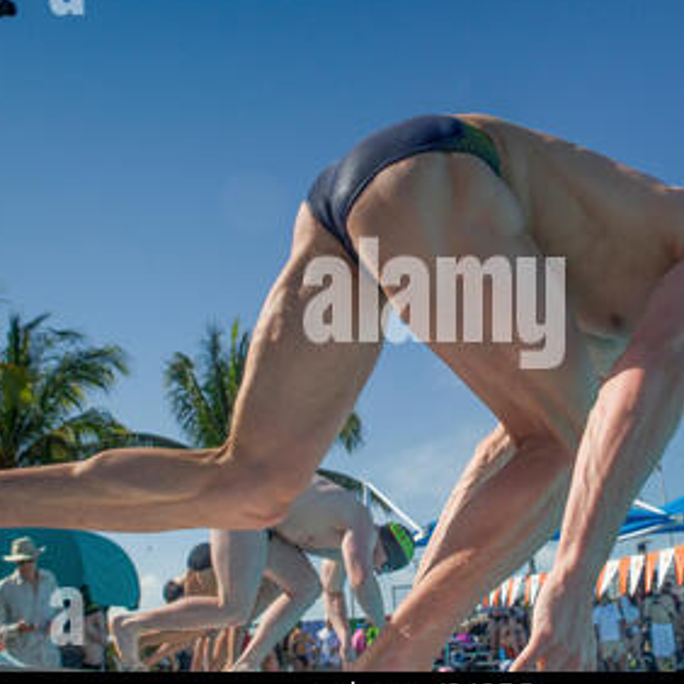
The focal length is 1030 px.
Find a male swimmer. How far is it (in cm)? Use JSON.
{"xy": [282, 576], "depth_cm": 393.6}
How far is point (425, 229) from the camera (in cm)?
178.2
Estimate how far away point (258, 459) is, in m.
1.921
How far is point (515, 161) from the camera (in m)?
1.868
